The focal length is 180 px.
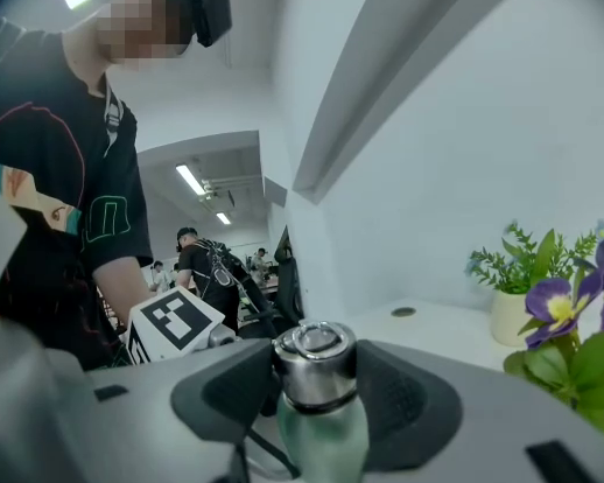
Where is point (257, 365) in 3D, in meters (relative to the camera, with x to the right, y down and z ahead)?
(-0.024, 0.063, 0.077)

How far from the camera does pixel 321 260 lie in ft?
4.099

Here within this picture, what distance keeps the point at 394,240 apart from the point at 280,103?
1.460m

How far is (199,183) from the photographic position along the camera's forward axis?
10.598 ft

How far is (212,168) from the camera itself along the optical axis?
3.213 metres

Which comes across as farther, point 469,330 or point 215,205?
point 215,205

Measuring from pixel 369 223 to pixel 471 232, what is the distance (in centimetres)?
42.2

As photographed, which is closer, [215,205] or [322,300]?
[322,300]

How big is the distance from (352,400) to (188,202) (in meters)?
5.078

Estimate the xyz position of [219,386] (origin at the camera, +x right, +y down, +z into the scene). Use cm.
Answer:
(-3.3, 5.6, 5.2)

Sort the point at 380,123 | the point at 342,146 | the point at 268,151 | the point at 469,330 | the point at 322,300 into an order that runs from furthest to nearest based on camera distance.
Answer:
the point at 268,151 → the point at 322,300 → the point at 342,146 → the point at 380,123 → the point at 469,330

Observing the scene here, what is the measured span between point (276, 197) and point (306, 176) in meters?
0.492

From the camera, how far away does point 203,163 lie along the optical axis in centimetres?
298.7

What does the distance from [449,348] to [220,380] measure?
1.091 feet

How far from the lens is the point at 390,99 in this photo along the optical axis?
17.13 inches

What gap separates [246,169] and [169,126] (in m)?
2.239

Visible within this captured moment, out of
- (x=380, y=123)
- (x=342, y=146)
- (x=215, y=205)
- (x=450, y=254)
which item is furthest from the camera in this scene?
(x=215, y=205)

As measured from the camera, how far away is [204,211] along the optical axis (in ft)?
14.990

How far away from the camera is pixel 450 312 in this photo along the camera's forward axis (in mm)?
316

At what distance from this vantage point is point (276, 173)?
1346 millimetres

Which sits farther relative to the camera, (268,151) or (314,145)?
(268,151)

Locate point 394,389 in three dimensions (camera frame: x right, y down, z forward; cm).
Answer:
(3.8, 6.1, 5.3)

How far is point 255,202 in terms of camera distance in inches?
190.37
